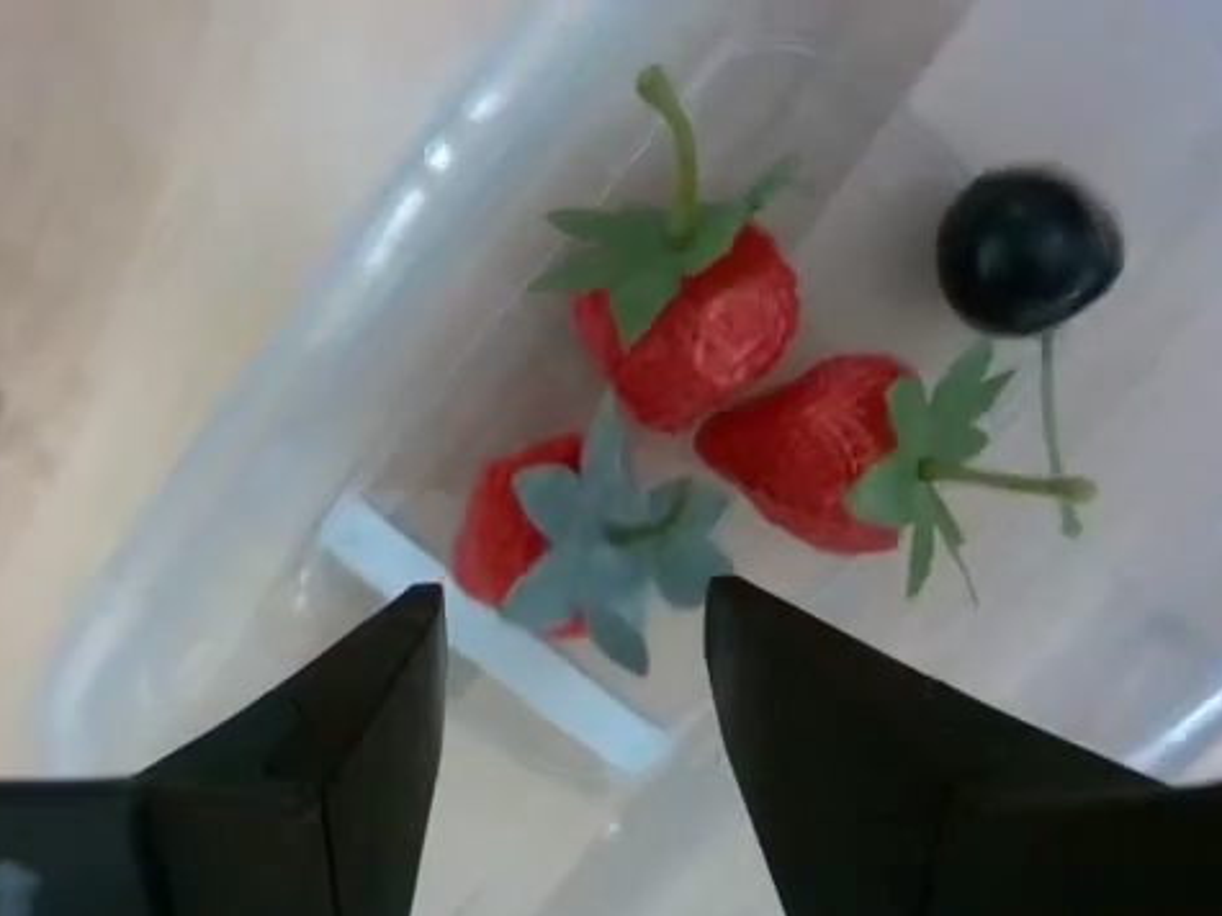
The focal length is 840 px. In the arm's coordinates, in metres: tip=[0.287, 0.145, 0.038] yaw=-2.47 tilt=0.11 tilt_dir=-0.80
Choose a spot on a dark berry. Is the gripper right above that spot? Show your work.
Dark berry: at (1030, 250)
Where the gripper would land: (561, 565)
Error right in the image ≈ 0.067 m
Error up in the image ≈ 0.048 m
Image right, in the arm's axes = (cos(yaw), sin(yaw)) = (cos(-2.47), sin(-2.47)) = (-0.783, -0.622)
Image up, in the arm's axes = (-sin(yaw), cos(yaw)) = (0.622, -0.783)
Move = error right × image right + error up × image up = 0.067 × (-0.783, -0.622) + 0.048 × (0.622, -0.783) = (-0.023, -0.079) m
Goal = tip + move = (0.287, 0.145) + (-0.023, -0.079) = (0.264, 0.066) m
Distance to move = √((-0.023)² + (-0.079)²) = 0.082 m
Lined up (within 0.02 m)? 0.082 ≥ 0.02, so no
